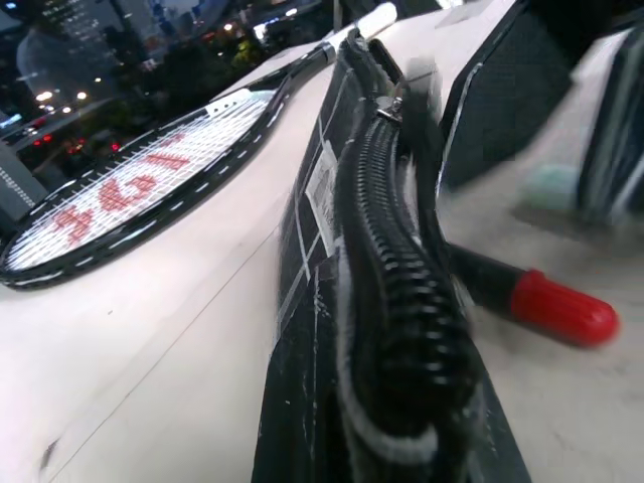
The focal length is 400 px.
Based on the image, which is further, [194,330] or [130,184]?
[130,184]

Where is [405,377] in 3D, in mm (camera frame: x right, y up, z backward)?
(13, -21, -62)

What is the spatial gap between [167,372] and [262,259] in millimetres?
83

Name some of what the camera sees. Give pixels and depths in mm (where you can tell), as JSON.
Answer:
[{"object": "red-capped black marker", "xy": [543, 301], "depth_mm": 141}, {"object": "flat black grid pouch", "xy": [342, 252]}]

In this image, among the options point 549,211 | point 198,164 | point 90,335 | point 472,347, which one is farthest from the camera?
point 198,164

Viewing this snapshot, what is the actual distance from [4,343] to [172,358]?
0.17 m

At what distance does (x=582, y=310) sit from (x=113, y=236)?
0.30m

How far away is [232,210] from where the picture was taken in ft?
1.02

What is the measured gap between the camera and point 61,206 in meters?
0.42

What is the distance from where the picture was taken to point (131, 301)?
261 mm

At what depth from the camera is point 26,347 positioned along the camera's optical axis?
265mm

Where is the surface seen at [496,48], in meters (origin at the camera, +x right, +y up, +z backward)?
(0.044, 0.049, -0.100)

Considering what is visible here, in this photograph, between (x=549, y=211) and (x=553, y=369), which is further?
(x=549, y=211)

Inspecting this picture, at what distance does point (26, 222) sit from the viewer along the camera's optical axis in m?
0.41

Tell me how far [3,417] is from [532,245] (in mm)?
289

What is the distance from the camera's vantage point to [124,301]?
265 mm

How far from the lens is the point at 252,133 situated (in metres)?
0.37

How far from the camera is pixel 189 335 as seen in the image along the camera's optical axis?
212 mm
